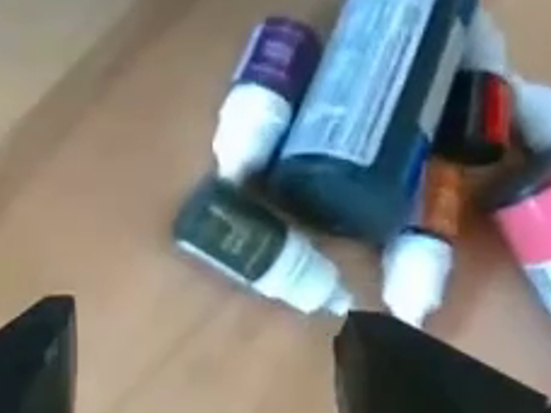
**If you stretched a string from the point at (80, 155) straight to the point at (412, 211), how long would it be?**
85 mm

**Range to the point at (20, 348)?**
83 mm

**Determine whether the point at (85, 339) is positioned at a distance of less than 300 mm from the camera. Reply YES or NO.**
YES

**Which is at a greater distance from the camera, the point at (18, 189) or the point at (489, 3)?**
the point at (489, 3)

**The point at (102, 237) — depth?**
188 mm

